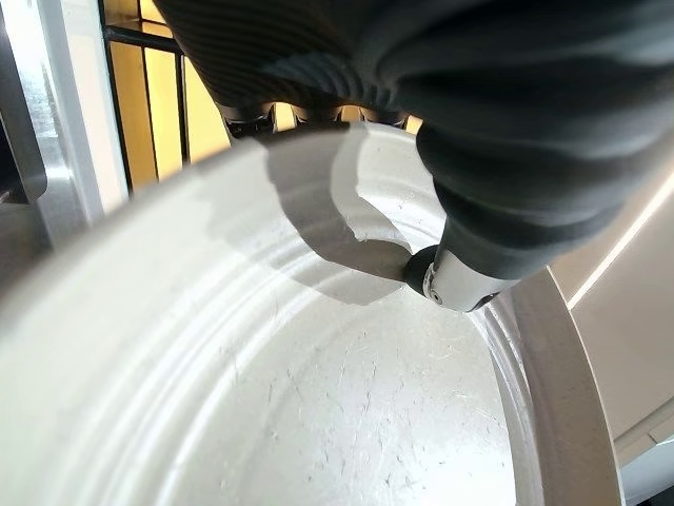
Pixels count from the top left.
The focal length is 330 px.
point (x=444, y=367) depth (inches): 5.0
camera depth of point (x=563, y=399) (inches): 6.0
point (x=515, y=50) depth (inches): 1.5
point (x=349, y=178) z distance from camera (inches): 3.7
